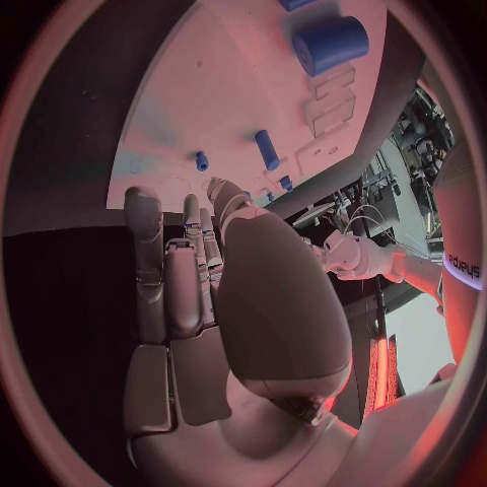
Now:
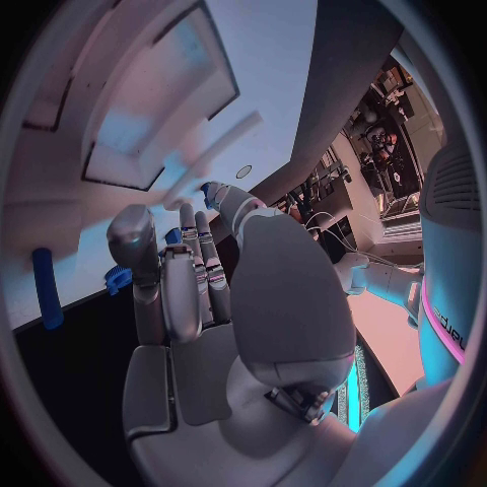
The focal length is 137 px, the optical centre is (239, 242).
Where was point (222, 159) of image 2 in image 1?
[330, 141]
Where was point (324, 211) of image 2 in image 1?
[370, 217]
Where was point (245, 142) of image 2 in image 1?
[340, 135]
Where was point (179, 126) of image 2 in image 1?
[332, 121]
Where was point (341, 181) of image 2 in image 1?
[390, 190]
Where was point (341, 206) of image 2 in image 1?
[388, 215]
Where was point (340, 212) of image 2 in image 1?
[387, 221]
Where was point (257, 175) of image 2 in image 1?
[335, 157]
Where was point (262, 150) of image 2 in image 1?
[343, 142]
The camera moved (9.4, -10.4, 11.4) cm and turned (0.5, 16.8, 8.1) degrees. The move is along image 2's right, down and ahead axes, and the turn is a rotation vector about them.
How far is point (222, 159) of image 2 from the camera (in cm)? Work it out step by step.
Same point in image 1: (330, 141)
Lens distortion: too large to triangulate
Estimated depth ≈ 11.1 cm
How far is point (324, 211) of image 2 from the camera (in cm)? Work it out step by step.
Same point in image 1: (370, 217)
Lens distortion: too large to triangulate
Estimated depth ≈ 120.2 cm
